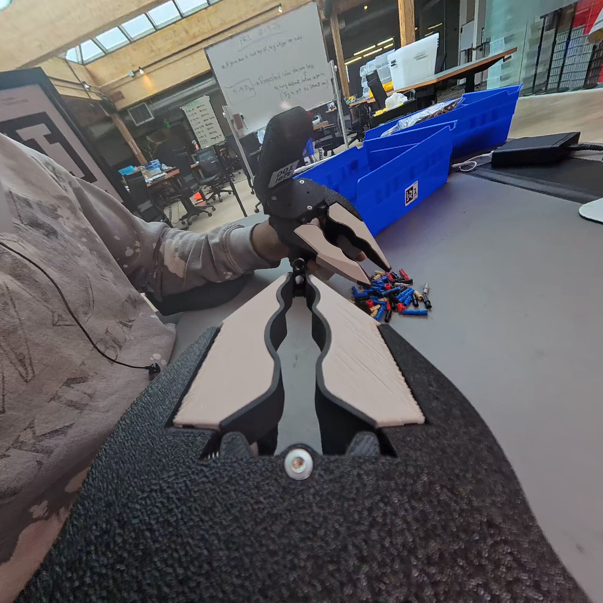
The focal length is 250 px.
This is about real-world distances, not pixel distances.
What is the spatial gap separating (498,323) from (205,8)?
771.4 cm

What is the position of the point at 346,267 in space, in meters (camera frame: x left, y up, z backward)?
(-0.047, 0.036, -0.266)

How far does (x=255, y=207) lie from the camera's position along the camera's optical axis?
3588 millimetres

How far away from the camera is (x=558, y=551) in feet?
0.382

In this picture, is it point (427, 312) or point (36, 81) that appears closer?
point (427, 312)

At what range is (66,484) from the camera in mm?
204

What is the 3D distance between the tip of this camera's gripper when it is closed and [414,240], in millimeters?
287

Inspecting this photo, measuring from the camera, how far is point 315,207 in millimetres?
294

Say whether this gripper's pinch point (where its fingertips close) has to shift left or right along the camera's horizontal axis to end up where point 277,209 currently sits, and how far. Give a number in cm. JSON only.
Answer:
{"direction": "left", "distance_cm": 2.7}

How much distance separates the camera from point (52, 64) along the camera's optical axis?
14.916ft

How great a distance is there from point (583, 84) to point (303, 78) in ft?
13.767

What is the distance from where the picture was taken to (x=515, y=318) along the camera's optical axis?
22.0 centimetres

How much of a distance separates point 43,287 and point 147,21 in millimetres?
7738

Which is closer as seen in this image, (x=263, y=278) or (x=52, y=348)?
(x=52, y=348)

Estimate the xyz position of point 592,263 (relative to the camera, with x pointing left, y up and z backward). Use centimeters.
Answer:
(-27.5, 3.6, -23.9)

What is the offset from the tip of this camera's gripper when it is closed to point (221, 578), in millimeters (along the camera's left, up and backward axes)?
(12, -56, 114)

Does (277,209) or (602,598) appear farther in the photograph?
(277,209)

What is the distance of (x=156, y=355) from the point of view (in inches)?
12.42

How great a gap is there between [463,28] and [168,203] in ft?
21.210

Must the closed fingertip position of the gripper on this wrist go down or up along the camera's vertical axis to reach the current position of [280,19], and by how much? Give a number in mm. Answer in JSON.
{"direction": "up", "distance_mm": 2055}

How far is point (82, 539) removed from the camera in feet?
0.147

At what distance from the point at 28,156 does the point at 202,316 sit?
275mm

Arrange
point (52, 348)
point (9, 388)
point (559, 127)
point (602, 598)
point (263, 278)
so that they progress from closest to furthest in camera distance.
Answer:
point (602, 598) < point (9, 388) < point (52, 348) < point (263, 278) < point (559, 127)

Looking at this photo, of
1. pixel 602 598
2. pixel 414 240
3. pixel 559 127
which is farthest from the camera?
pixel 559 127

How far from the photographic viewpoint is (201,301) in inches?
16.27

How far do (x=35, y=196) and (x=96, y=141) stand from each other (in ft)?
20.463

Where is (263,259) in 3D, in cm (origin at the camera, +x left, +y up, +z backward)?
(5.6, 6.2, -37.7)
